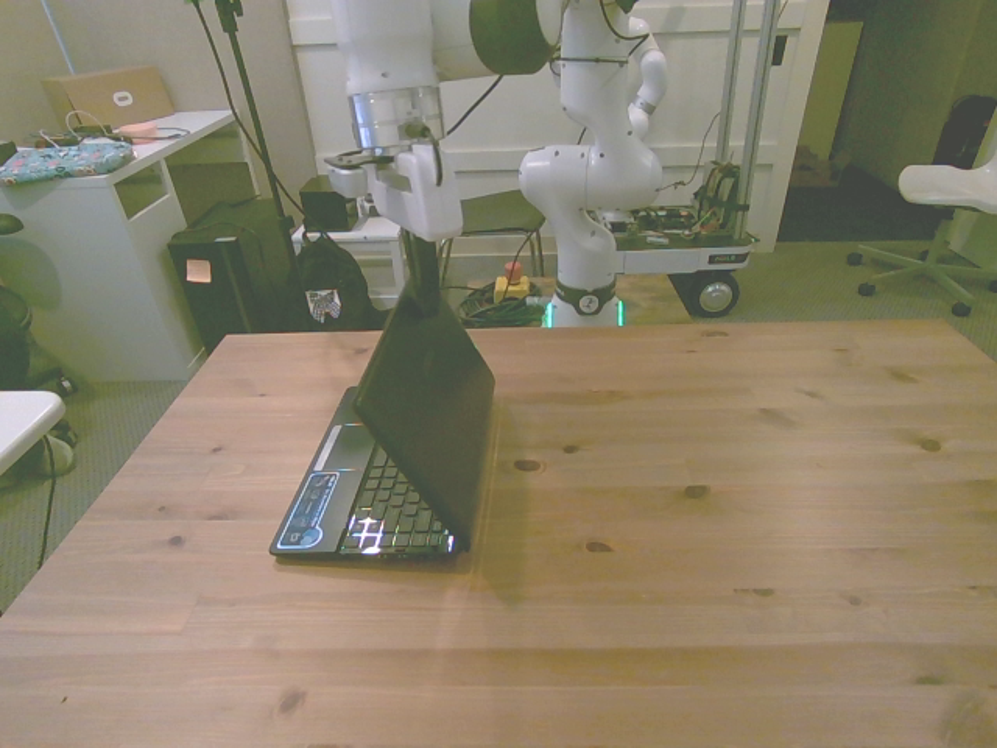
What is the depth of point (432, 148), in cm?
50.9
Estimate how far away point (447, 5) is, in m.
0.556
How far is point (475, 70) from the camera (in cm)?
59.2
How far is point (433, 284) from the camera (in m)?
0.647
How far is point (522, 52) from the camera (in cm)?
55.5
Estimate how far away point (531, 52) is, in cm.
55.8
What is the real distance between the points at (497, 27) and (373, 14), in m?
0.107
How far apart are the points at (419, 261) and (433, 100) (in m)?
0.152
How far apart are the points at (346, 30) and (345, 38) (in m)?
0.007
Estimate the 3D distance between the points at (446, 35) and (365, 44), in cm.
8.6
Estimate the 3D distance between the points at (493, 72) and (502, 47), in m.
0.044
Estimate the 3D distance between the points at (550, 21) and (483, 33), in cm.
6.2
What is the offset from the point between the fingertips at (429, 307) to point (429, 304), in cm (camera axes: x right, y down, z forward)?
0.1, -0.2, -1.1
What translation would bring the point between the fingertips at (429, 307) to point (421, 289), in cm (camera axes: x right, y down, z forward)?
-0.5, -1.7, -2.5
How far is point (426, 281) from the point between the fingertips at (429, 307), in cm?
3.7
